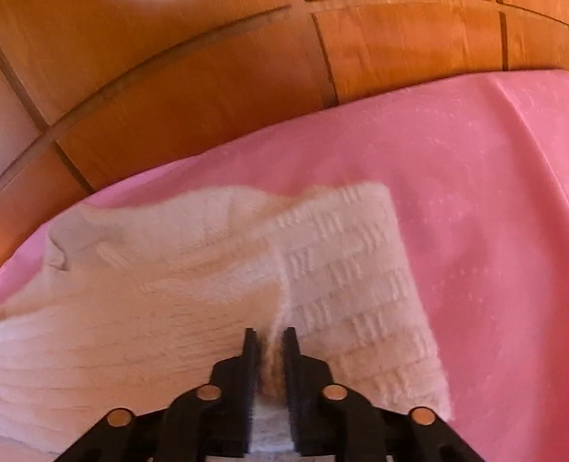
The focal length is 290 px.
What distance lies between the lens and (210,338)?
0.464 ft

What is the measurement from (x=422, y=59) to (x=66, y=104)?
1.497 feet

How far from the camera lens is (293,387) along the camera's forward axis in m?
0.084

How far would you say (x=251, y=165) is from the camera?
0.286 meters

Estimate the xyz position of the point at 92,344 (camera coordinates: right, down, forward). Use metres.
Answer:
(-0.135, 0.077, 0.158)

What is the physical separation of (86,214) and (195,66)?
0.655 ft

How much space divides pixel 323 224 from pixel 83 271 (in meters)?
0.207

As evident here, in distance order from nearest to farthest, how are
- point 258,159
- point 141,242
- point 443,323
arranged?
point 443,323, point 141,242, point 258,159

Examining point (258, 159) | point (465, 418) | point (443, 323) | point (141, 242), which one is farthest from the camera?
point (258, 159)

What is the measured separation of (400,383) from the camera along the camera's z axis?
10.6cm

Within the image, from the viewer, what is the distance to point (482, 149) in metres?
0.221

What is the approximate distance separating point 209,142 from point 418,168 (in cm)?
25.2

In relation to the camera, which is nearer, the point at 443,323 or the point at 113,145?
the point at 443,323

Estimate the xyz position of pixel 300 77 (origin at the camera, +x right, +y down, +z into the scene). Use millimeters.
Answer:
(23, -190, 321)

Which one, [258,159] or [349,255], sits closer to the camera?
[349,255]

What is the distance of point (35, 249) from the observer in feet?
1.065

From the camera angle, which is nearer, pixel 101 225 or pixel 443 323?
pixel 443 323

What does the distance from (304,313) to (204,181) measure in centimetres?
20.5

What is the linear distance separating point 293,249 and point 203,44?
258 mm

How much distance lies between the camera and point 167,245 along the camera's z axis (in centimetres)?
19.9

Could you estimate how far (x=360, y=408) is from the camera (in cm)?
6.8

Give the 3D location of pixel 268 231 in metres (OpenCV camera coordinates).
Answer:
(-0.010, 0.000, 0.175)

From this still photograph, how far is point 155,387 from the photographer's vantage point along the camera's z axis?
129 mm
